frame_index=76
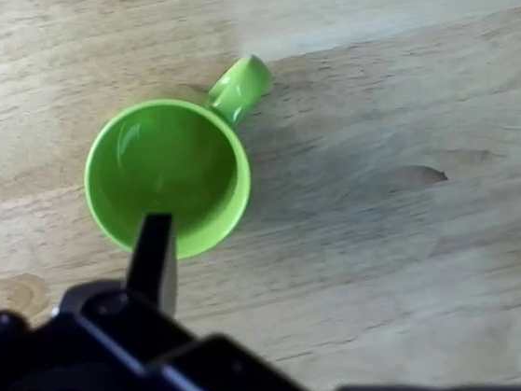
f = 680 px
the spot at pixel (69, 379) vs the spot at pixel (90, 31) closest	spot at pixel (69, 379)
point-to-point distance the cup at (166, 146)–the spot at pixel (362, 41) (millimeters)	143
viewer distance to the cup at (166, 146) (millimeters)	436
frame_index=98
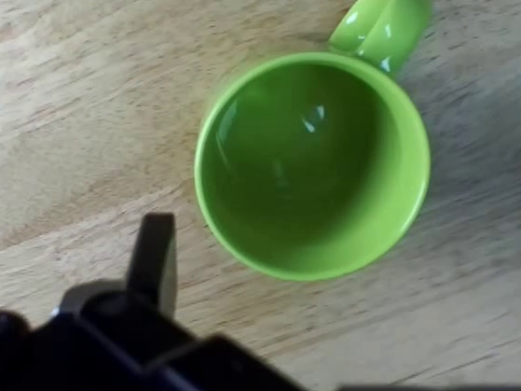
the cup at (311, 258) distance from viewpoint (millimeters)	270
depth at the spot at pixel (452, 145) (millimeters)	346
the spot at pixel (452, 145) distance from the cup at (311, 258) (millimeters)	119
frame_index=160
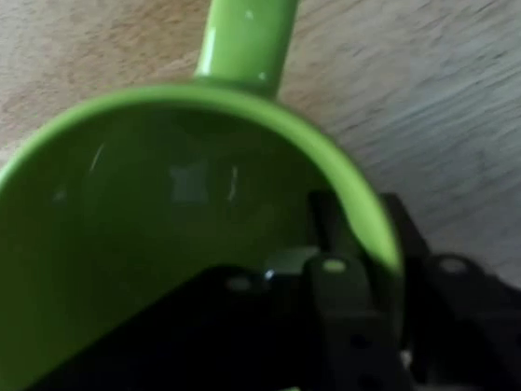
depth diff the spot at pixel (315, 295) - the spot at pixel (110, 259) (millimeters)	-85
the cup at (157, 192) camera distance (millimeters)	207
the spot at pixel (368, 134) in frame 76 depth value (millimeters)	451
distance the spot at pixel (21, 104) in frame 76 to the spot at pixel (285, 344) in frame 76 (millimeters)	241
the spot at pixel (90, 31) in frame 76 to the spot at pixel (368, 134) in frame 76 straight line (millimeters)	191
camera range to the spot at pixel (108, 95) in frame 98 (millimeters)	328
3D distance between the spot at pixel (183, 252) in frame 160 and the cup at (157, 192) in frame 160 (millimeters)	21
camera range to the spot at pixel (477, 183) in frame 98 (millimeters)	353
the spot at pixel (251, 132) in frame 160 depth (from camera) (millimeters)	208
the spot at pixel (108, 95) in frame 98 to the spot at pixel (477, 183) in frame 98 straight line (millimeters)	191
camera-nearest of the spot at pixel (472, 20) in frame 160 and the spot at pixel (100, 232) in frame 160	spot at pixel (100, 232) in frame 160
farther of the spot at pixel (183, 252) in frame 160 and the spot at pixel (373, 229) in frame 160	spot at pixel (183, 252) in frame 160
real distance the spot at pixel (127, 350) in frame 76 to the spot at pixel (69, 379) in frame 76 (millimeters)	16
